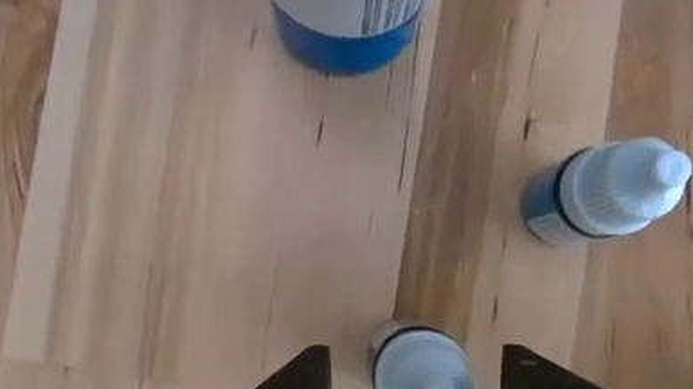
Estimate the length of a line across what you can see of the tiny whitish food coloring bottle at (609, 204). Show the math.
Real size ≈ 1.7 cm
Opposite edges: (600, 146), (615, 237)
Size in pixels = √((615 - 600)² + (237 - 146)²) = 92 px
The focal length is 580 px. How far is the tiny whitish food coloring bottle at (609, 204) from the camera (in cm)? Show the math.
Distance = focal length × real size / size in pixels = 580 × 1.7 / 92 = 10.7 cm
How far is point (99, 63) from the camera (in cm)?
13.4
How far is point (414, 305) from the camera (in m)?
0.137
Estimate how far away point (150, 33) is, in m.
0.135
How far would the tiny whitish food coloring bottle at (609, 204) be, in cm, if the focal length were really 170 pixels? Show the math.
Distance = focal length × real size / size in pixels = 170 × 1.7 / 92 = 3.1 cm
